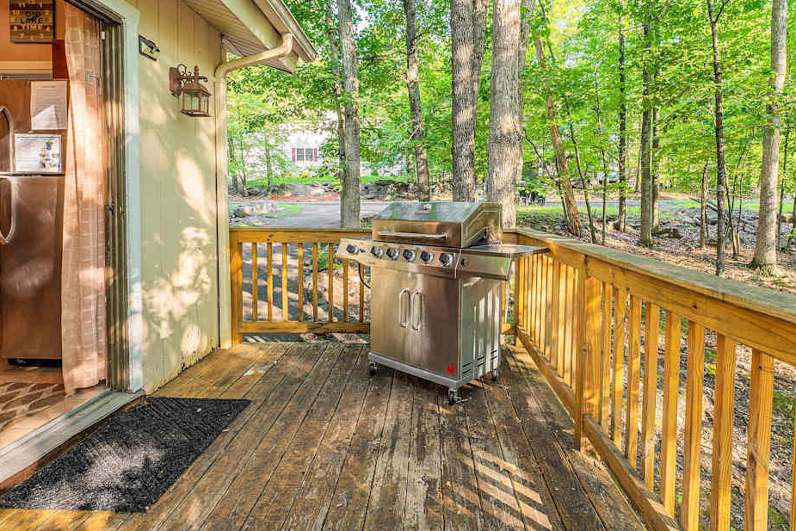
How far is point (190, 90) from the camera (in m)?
2.912
